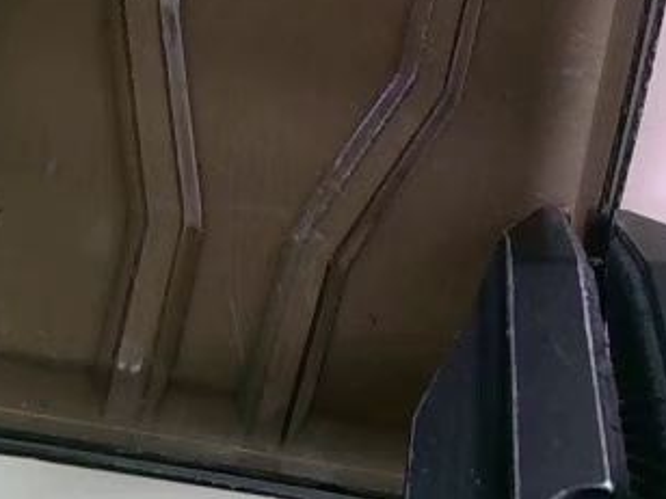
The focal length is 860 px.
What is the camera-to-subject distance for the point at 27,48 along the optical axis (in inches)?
3.95

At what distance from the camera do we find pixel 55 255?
0.098 metres

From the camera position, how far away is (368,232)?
0.098 m

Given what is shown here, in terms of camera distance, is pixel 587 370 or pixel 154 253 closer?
pixel 587 370

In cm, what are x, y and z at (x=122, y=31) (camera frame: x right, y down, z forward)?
(-2.4, -2.5, 10.0)

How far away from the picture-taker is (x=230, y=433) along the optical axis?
0.095 meters

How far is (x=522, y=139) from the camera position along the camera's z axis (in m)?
0.099

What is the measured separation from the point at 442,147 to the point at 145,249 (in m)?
0.035

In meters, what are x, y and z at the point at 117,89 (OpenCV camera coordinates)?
(-0.024, -0.018, 0.100)

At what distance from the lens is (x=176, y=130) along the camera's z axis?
0.099 metres

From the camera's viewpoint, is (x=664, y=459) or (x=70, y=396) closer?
(x=664, y=459)

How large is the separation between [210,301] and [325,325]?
1.3cm

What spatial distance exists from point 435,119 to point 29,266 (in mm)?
48

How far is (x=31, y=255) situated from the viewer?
0.098m

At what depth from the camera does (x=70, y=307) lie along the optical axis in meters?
0.098

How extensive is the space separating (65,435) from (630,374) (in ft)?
0.190

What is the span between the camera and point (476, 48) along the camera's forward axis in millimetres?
101

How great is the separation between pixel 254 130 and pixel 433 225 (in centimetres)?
2.3

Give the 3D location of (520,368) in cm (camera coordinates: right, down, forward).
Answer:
(1.4, 0.9, 6.5)

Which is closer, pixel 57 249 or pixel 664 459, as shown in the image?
pixel 664 459

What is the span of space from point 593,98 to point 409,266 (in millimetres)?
30
